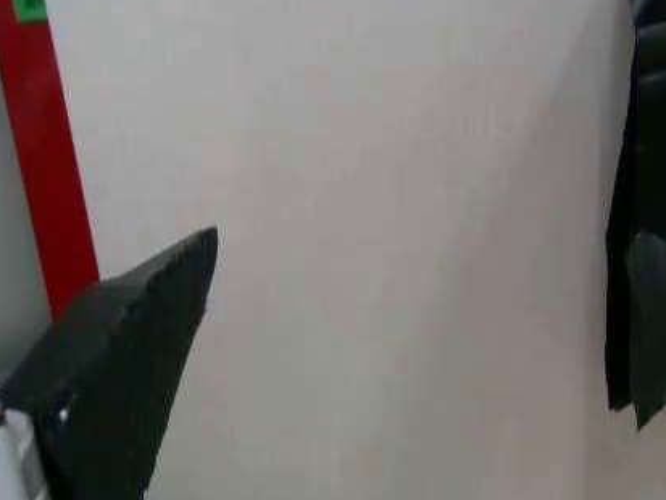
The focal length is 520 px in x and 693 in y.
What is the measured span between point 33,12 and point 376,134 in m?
0.42

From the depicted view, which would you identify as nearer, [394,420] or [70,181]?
[394,420]

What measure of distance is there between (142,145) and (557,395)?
0.42 metres

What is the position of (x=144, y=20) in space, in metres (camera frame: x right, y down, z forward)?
(-0.156, -0.144, 0.452)

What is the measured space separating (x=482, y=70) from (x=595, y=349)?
0.741 feet

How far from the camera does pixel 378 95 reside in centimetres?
44.1

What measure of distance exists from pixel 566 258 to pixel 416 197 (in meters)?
0.14

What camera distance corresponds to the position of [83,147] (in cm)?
49.0

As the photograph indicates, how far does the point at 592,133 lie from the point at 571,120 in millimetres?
20

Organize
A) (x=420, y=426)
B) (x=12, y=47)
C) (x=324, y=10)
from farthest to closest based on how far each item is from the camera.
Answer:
1. (x=12, y=47)
2. (x=420, y=426)
3. (x=324, y=10)

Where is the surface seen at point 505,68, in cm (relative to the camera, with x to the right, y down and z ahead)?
(14.4, -11.2, 41.9)

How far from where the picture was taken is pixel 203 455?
56.0 centimetres

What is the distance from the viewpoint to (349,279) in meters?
0.49

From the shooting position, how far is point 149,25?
452 millimetres

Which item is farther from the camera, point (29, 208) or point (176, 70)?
point (29, 208)

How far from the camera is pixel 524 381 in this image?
489 mm

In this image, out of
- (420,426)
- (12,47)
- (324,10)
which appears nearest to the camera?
(324,10)

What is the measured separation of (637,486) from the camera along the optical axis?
1.648ft

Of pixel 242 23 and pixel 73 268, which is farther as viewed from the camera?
pixel 73 268

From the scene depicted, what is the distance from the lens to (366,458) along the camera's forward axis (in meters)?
0.54

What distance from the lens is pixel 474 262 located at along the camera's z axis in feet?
1.53

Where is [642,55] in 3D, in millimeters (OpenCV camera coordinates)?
(214, -100, 339)

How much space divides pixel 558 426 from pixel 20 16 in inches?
26.39
